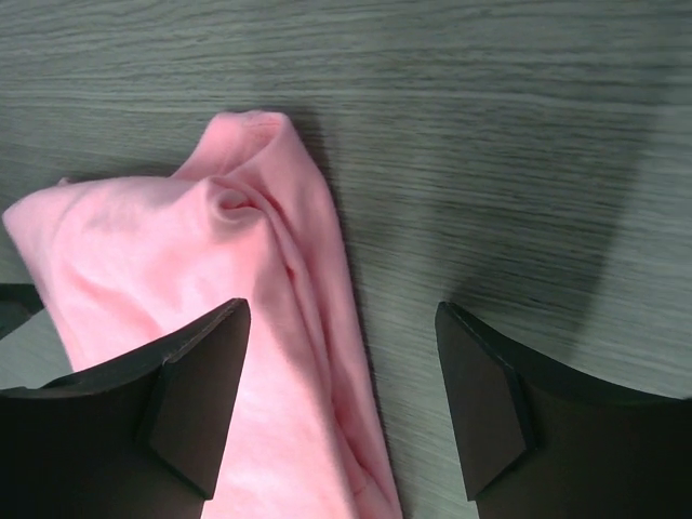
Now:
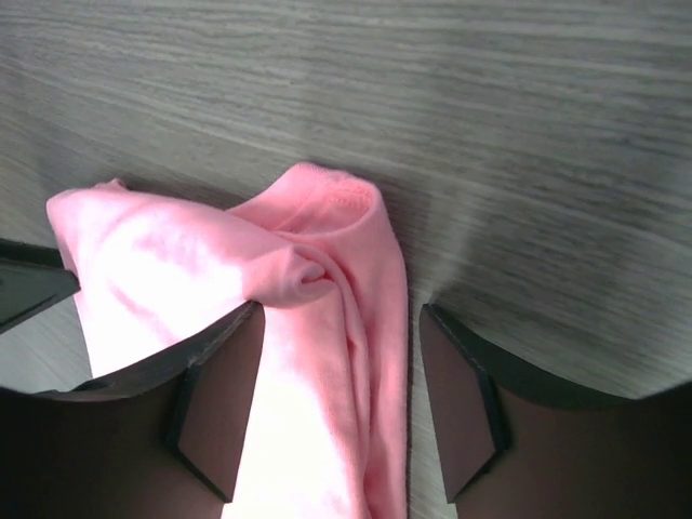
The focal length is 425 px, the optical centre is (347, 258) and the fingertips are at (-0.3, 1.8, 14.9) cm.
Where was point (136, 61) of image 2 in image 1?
[62, 57]
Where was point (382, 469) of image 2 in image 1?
[349, 396]
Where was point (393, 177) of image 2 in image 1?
[303, 106]
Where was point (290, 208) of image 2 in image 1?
[218, 160]
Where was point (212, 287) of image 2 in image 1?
[151, 239]
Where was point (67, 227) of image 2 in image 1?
[24, 231]
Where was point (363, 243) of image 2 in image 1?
[281, 167]
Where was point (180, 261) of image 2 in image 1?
[122, 227]
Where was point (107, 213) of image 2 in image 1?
[57, 207]
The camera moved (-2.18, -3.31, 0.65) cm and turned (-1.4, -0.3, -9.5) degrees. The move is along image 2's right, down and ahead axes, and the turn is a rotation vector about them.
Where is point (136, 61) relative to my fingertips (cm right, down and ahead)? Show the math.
Match in image 1: (62, 57)
Lens distortion: small
With the camera's turn undone = (62, 57) rotated by (1.4, 0.3, 9.5) degrees = (100, 0)
Disparity in y = 0 − 61 = -61 px
Pixels from centre = 0 − 258 = -258 px
Depth = (focal length × move down − pixels from centre × move ahead) / disparity = (425 × (-3.31) − (-258) × 0.65) / (-61) = (-1406.75 − (-167.7)) / (-61) = -1239.05 / (-61) = 20.3 cm
Right of the camera ≈ -10.2 cm
Down from the camera ≈ -9.6 cm
From the fingertips = (right, down, depth) − fingertips = (-10.2, -9.6, 20.3) − (-0.3, 1.8, 14.9) = (-9.9, -11.4, 5.4) cm
Between the fingers? no
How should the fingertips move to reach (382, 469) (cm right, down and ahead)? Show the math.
Match in image 1: (349, 396)
Lens distortion: small
With the camera's turn undone = (349, 396) rotated by (1.4, 0.3, 9.5) degrees = (329, 383)
Disparity in y = 383 − 469 = -86 px
Pixels from centre = 383 − 258 = 125 px
Depth = (focal length × move down − pixels from centre × move ahead) / disparity = (425 × (-3.31) − 125 × 0.65) / (-86) = (-1406.75 − 81.25) / (-86) = -1488 / (-86) = 17.3 cm
Right of the camera = (x − centre x) × depth / focal length = (382 − 347) × 17.3 / 425 = 1.4 cm
Down from the camera = (y − centre y) × depth / focal length = (469 − 258) × 17.3 / 425 = 8.6 cm
From the fingertips = (right, down, depth) − fingertips = (1.4, 8.6, 17.3) − (-0.3, 1.8, 14.9) = (1.7, 6.8, 2.4) cm
Between the fingers? no
